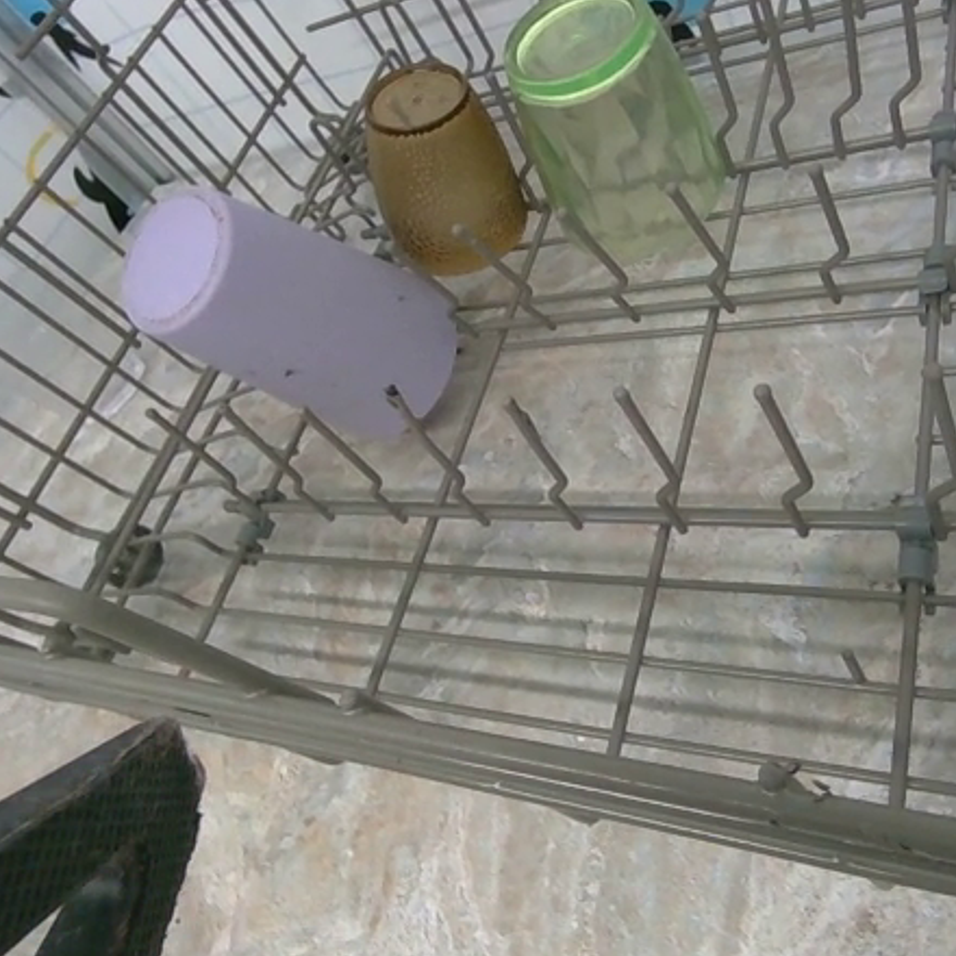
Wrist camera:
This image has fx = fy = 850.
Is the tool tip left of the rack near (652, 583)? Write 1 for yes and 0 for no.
1
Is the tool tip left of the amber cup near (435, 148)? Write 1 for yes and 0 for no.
0
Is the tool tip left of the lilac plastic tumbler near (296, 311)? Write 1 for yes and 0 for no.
0
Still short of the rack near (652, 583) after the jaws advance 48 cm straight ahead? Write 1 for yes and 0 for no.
0
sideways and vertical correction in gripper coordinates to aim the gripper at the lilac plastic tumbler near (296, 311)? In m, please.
Left: 0.120 m, then down: 0.024 m.
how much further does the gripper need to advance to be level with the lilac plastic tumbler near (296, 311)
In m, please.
0.255 m.
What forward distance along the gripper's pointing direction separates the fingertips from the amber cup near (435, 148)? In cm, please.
32.8 cm.
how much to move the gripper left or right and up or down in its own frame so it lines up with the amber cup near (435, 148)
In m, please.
Left: 0.073 m, then up: 0.029 m.
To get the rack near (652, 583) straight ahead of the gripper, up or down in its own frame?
Down.
